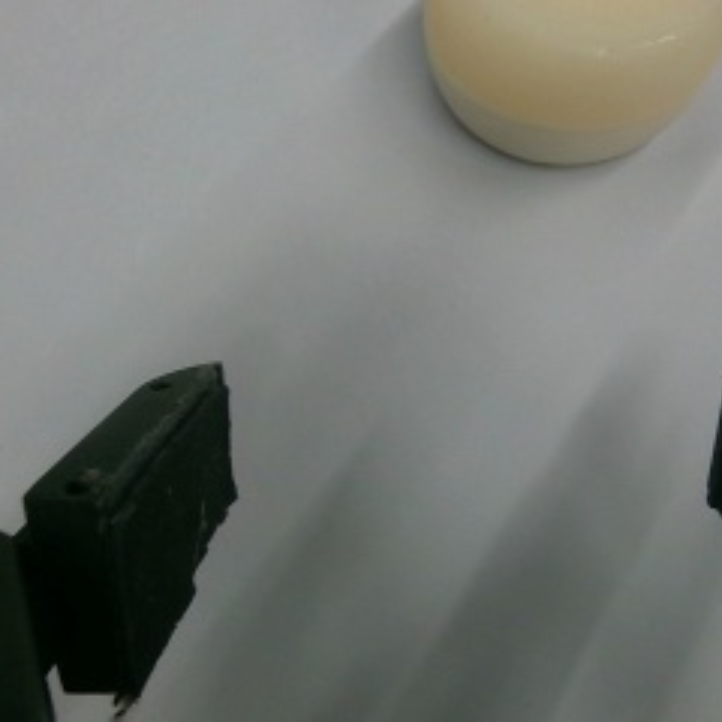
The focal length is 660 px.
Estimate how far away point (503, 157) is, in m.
0.157
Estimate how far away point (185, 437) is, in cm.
7.9
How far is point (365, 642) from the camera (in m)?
0.123
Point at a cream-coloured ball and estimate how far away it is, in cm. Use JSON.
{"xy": [567, 76], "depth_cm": 12.6}
